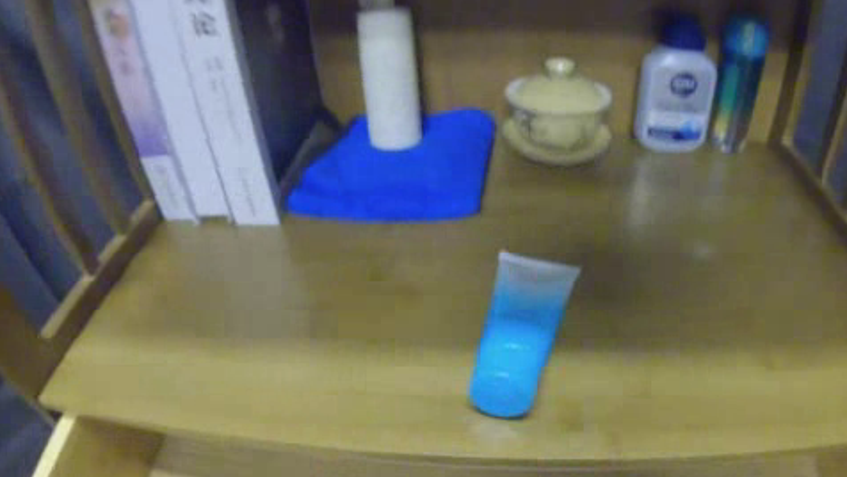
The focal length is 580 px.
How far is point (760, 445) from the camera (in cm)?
23.1
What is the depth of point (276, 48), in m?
0.357
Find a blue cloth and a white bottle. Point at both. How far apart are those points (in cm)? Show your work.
Blue cloth: at (419, 184), depth: about 39.8 cm
White bottle: at (680, 68), depth: about 38.5 cm
Difference in the image plane: about 22.7 cm
Depth difference = 39.8 - 38.5 = 1.3 cm
Total distance = sqrt(difference in the image plane^2 + depth difference^2) = sqrt(22.7^2 + 1.3^2) = 22.7 cm
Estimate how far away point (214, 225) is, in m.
0.400
